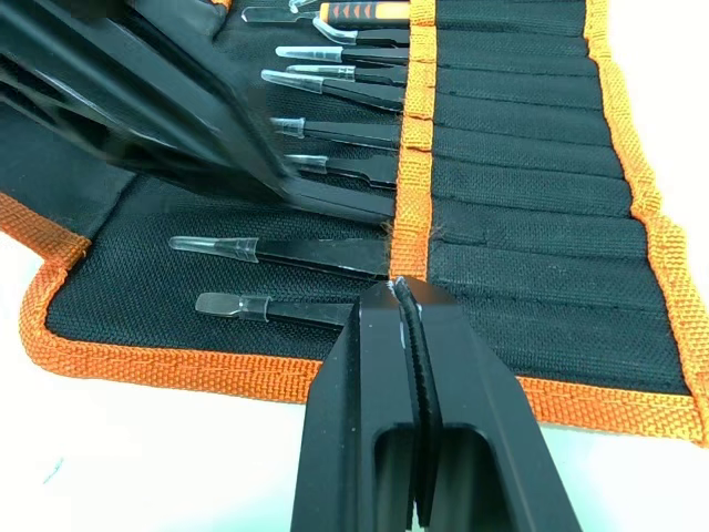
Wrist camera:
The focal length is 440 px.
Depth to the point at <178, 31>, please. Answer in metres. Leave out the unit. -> 0.091
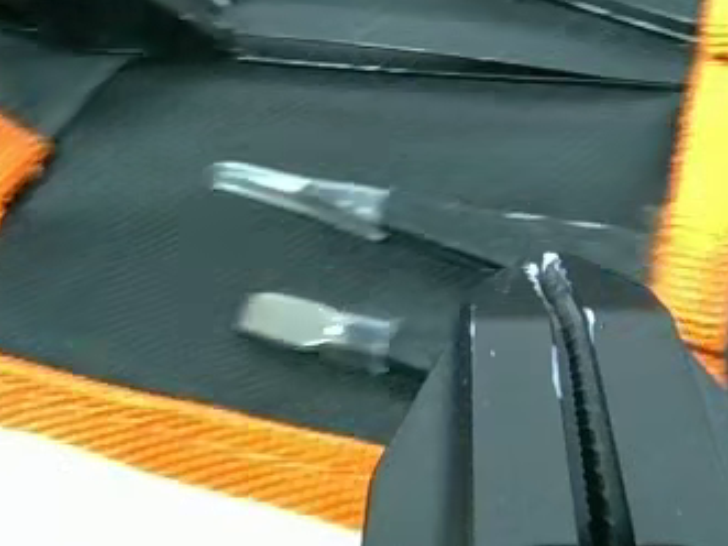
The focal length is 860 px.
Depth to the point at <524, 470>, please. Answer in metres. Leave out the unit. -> 0.062
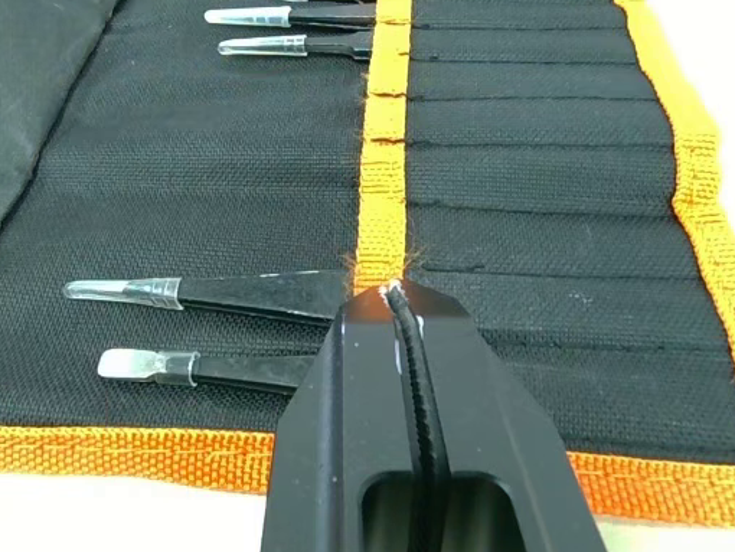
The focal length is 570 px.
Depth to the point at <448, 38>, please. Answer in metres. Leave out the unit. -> 0.152
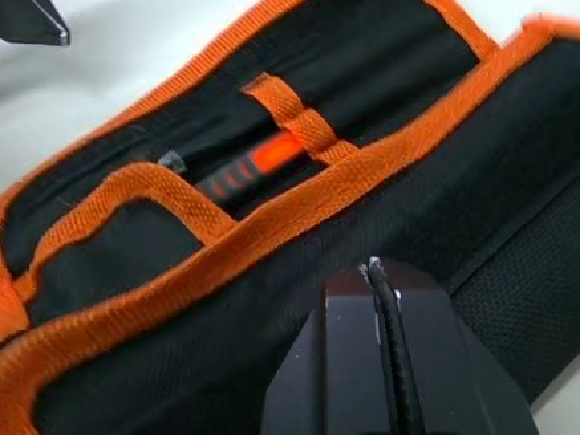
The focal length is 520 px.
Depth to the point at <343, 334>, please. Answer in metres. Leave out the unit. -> 0.069
